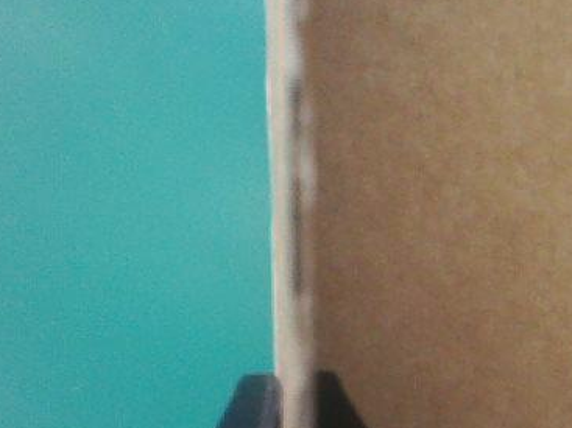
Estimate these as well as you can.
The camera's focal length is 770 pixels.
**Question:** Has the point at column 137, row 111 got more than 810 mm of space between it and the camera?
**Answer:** no

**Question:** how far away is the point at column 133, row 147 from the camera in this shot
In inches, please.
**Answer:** about 15.5 in

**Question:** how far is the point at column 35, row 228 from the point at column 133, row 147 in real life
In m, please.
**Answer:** about 0.099 m

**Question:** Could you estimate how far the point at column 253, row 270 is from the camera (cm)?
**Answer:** about 35.4 cm

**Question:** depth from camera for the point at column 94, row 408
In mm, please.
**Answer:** about 435 mm

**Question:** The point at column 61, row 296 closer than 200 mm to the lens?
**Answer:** no

